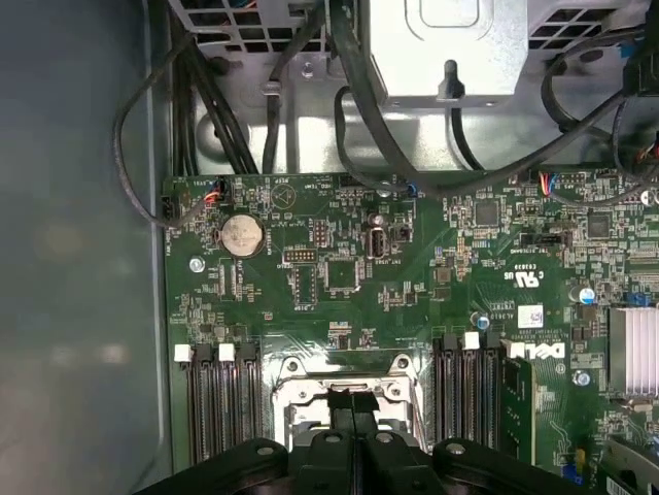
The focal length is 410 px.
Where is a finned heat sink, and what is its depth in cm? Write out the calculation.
Pixel: (632, 352)
Edge pixels: (633, 307), (633, 395)
Span in pixels = 395 - 307 = 88 px
Actual span ≈ 4.4 cm
Depth = focal length * actual span / span in pixels = 410 * 4.4 / 88 = 20.5 cm
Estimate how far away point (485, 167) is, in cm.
22.1
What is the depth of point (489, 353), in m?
0.198
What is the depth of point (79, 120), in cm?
14.1
